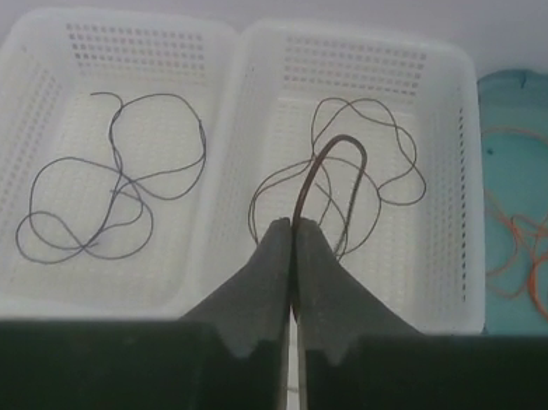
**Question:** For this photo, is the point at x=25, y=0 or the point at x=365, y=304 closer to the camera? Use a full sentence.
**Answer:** Of the two, the point at x=25, y=0 and the point at x=365, y=304, the one nearest the camera is the point at x=365, y=304.

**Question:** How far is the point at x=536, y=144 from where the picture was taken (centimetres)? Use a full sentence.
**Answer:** The distance between the lens and the point at x=536, y=144 is 67.0 cm.

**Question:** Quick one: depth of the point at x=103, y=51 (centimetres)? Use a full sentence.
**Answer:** In this image, the depth of the point at x=103, y=51 is roughly 66.9 cm.

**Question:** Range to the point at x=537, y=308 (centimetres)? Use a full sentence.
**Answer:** The distance from the camera to the point at x=537, y=308 is 57.8 cm.

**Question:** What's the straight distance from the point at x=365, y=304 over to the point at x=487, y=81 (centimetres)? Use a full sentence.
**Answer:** The 3D distance between the point at x=365, y=304 and the point at x=487, y=81 comes to 61.5 cm.

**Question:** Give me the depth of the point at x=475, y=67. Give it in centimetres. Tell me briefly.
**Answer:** The camera depth at the point at x=475, y=67 is 64.0 cm.

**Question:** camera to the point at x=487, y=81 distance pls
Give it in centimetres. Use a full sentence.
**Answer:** The estimated depth of the point at x=487, y=81 from the camera is 63.1 cm.

